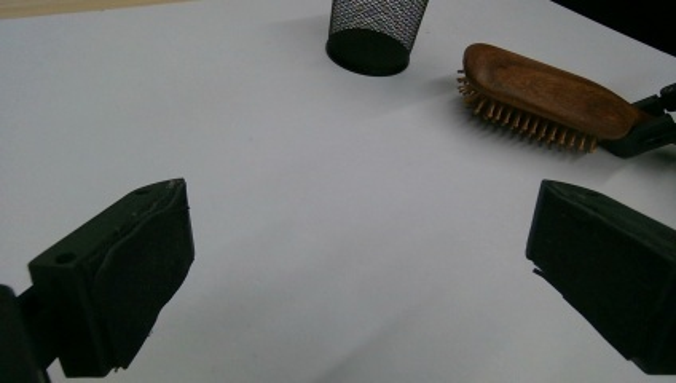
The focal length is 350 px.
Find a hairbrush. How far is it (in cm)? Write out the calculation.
Location: (528, 96)
Edge pixels: (558, 146), (574, 76)
Size in pixels = √((574 - 558)² + (146 - 76)²) = 72 px
Physical size ≈ 5.4 cm
Depth = focal length · physical size / size in pixels = 350 · 5.4 / 72 = 26.3 cm
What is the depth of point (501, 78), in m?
0.25
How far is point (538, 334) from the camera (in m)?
0.18
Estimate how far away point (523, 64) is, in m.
0.26
